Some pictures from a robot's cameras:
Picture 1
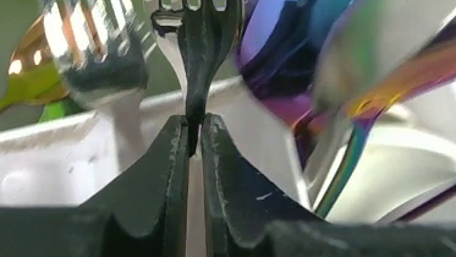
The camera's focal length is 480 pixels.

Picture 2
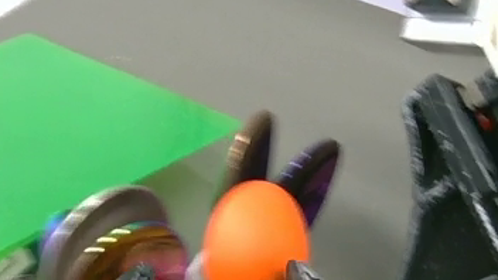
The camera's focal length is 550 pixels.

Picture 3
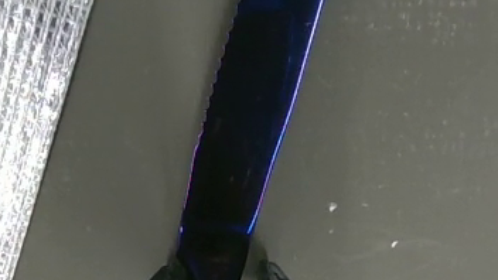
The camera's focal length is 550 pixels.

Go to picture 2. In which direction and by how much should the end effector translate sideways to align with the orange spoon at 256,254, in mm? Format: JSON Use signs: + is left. {"left_mm": -10}
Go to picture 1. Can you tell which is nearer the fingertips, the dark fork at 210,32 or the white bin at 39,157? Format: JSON {"value": "dark fork"}
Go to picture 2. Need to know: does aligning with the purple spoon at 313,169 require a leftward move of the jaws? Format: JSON {"value": false}
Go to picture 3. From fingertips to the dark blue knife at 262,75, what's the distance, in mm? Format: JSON {"value_mm": 55}
